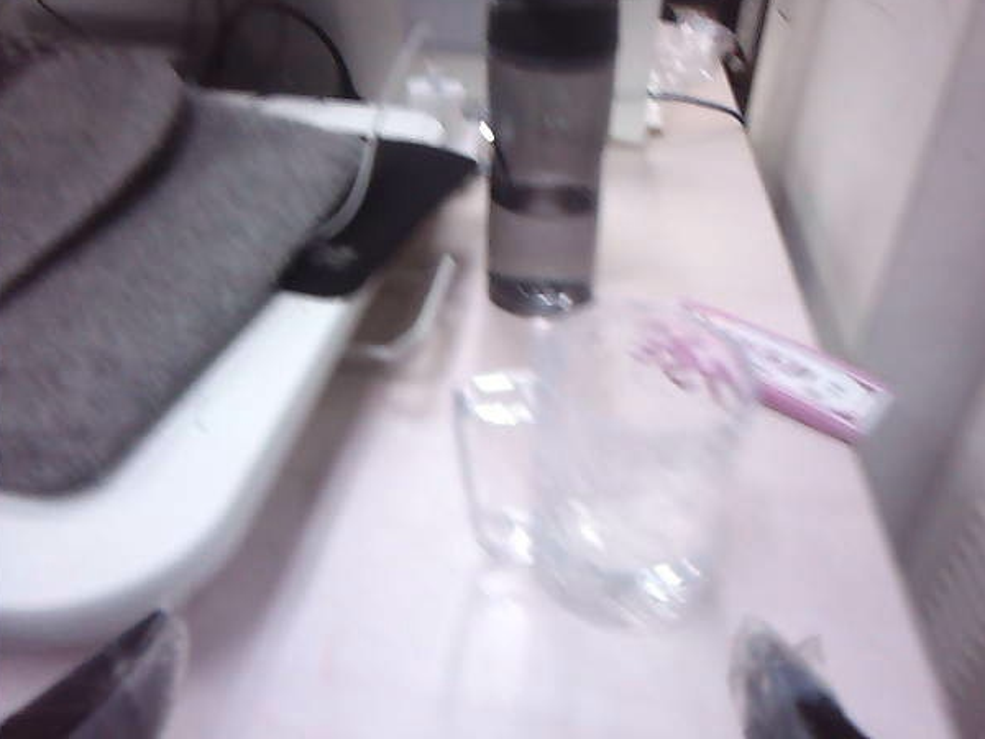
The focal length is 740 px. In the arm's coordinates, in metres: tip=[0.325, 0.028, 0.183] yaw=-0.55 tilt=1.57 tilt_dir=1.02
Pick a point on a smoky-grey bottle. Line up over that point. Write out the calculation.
Smoky-grey bottle: at (554, 9)
Spot straight below the gripper: below the picture
Gap right in the picture ≈ 0.018 m
Gap up in the picture ≈ 0.334 m
Picture right, in the arm's axes = (cos(yaw), sin(yaw)) = (cos(-0.55), sin(-0.55)) = (0.853, -0.523)
Picture up, in the arm's axes = (-sin(yaw), cos(yaw)) = (0.523, 0.853)
Move = gap right * picture right + gap up * picture up = 0.018 * (0.853, -0.523) + 0.334 * (0.523, 0.853) = (0.190, 0.275) m
Goal = tip + move = (0.325, 0.028) + (0.190, 0.275) = (0.515, 0.303) m
Distance to move = sqrt(0.190^2 + 0.275^2) = 0.334 m
Already lined up (within 0.02 m)? 0.334 >= 0.02, so no
